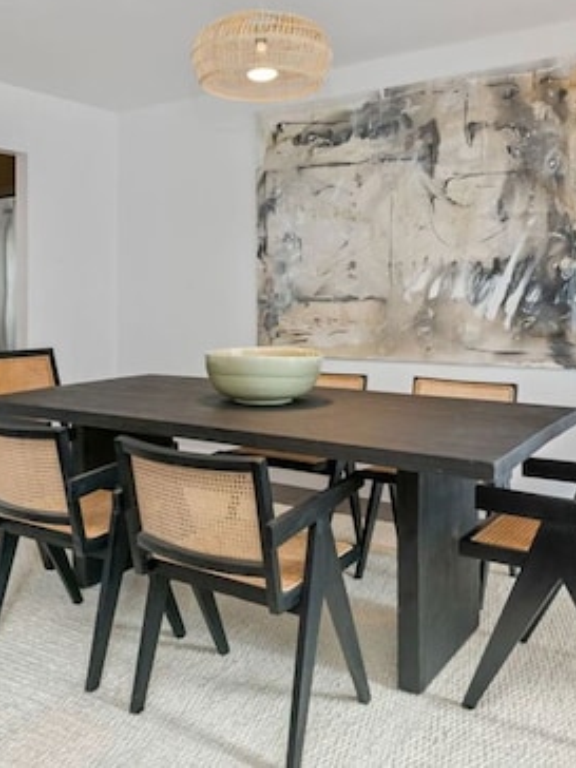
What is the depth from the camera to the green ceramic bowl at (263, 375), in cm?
250.4
